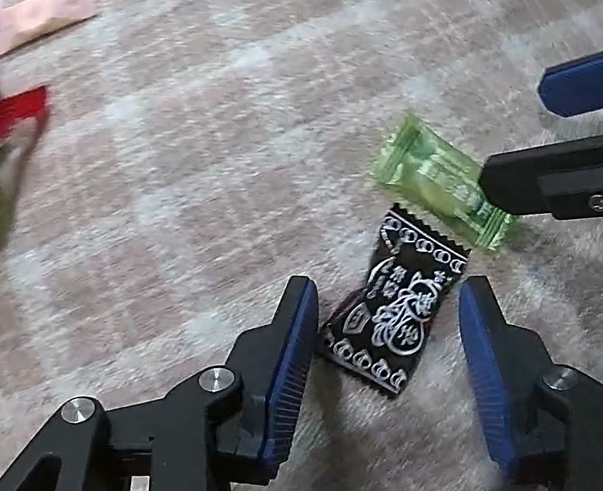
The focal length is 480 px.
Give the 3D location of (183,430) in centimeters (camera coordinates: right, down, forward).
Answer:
(-2.1, 3.1, 7.5)

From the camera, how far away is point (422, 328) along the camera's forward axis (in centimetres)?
13.1

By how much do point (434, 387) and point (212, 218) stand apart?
0.08 metres

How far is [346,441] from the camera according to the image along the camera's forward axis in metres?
0.13

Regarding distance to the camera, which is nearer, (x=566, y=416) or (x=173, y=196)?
(x=566, y=416)

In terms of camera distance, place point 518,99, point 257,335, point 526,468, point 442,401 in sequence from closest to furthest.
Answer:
point 526,468 < point 257,335 < point 442,401 < point 518,99

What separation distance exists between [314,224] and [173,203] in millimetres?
44

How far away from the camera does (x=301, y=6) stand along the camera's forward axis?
0.16 m

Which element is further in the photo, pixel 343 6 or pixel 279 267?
pixel 343 6

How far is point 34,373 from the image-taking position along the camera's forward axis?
12.8cm

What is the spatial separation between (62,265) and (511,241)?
5.62 inches

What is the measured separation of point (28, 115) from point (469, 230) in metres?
0.15

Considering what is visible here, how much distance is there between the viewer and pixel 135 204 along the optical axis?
0.463ft

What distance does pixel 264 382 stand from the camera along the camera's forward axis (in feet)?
0.29

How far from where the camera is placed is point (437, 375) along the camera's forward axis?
134 mm

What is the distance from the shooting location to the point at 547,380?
7.6cm

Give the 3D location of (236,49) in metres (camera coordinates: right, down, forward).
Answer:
(-0.025, -0.067, 0.156)

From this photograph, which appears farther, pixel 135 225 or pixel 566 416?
pixel 135 225

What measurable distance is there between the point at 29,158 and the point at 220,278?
80mm

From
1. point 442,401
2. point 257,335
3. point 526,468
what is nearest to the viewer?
point 526,468

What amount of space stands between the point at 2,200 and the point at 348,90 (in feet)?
0.41

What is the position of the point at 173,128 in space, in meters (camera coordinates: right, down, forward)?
(-0.042, -0.036, 0.147)

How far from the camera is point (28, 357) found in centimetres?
12.9
